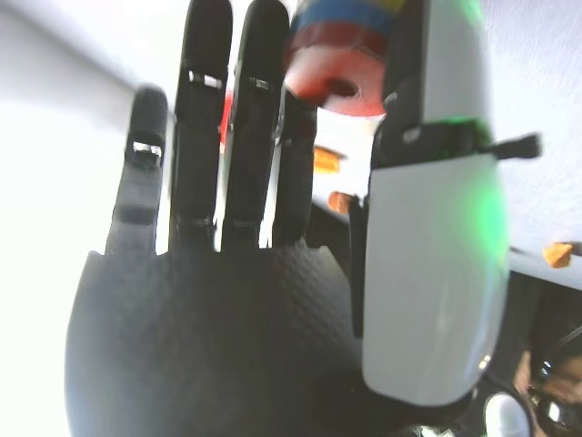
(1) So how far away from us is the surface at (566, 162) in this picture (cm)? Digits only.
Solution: 15.9
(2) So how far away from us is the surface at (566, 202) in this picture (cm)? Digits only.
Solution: 21.1
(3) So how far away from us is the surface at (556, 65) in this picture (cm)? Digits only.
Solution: 9.9
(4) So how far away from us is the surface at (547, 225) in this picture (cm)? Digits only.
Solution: 27.1
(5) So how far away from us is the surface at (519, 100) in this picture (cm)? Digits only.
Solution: 12.4
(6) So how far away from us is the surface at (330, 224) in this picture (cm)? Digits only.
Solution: 73.5
